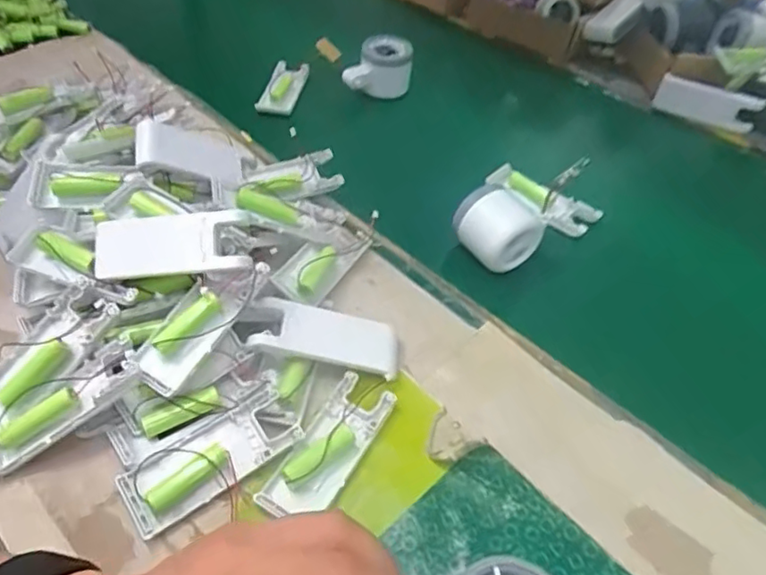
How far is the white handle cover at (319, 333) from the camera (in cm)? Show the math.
Edges: (239, 318), (400, 353)
Physical size ≈ 11.3 cm
Apparent size = √((400 − 239)² + (353 − 318)²) = 165 px
Focal length ≈ 610 px
Depth = focal length × physical size / apparent size = 610 × 11.3 / 165 = 41.8 cm
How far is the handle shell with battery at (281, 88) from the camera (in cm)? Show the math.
Edges: (303, 63), (278, 115)
Physical size ≈ 6.6 cm
Apparent size = √((303 − 278)² + (115 − 63)²) = 58 px
Depth = focal length × physical size / apparent size = 610 × 6.6 / 58 = 69.4 cm
